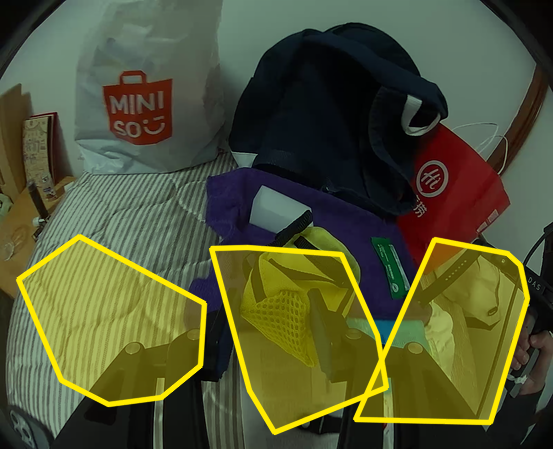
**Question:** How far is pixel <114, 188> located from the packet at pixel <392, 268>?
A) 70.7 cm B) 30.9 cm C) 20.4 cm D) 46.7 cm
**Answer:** D

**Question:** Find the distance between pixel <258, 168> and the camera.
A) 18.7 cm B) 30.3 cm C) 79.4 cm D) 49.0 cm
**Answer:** B

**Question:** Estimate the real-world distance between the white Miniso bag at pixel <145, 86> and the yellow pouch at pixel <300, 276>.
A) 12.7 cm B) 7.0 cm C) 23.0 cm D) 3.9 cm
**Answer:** C

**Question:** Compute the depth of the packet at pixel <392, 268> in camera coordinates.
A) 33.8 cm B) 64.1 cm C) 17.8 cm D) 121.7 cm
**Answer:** A

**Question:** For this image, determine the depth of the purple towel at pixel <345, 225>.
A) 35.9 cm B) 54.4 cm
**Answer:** A

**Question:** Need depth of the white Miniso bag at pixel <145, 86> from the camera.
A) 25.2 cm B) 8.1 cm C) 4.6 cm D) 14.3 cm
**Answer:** D

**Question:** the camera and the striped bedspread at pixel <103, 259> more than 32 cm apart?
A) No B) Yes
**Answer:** A

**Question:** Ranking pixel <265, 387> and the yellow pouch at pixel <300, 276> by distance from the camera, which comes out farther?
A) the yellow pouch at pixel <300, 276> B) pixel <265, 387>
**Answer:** B

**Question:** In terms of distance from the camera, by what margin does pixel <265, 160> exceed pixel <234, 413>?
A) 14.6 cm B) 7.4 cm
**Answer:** A

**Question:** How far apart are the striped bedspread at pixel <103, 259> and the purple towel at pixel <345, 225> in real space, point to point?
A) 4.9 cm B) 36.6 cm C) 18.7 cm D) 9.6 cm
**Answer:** B

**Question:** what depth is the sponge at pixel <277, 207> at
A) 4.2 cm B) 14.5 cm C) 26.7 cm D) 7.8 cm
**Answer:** C

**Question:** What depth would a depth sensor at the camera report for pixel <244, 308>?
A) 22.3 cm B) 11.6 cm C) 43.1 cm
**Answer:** B

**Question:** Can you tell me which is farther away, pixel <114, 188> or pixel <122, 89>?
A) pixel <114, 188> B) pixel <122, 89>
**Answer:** A

